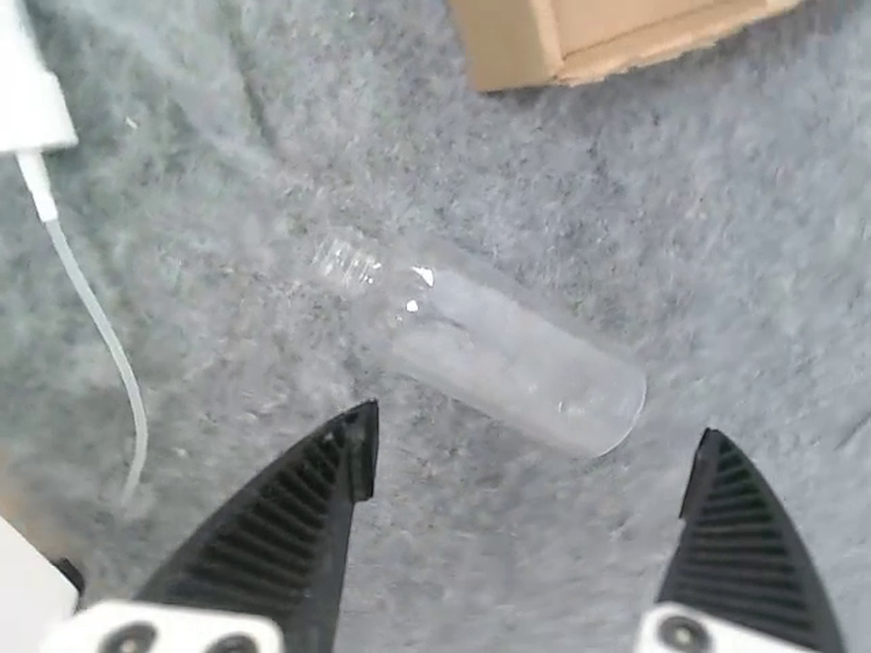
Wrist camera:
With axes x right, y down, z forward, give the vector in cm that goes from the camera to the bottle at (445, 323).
(-0.1, -0.2, 21.3)
